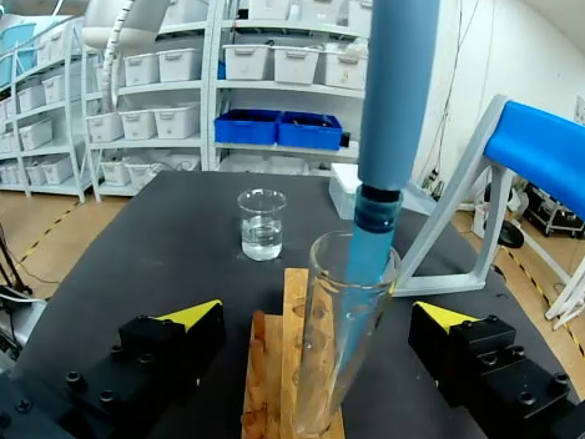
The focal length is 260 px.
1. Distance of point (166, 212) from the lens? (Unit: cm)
46.2
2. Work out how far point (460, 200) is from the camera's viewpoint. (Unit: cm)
24.4
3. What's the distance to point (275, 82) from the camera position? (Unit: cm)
148.5
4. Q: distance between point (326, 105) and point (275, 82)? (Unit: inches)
29.2
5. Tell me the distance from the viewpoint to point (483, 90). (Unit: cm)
189.7
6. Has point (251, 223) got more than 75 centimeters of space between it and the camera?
no
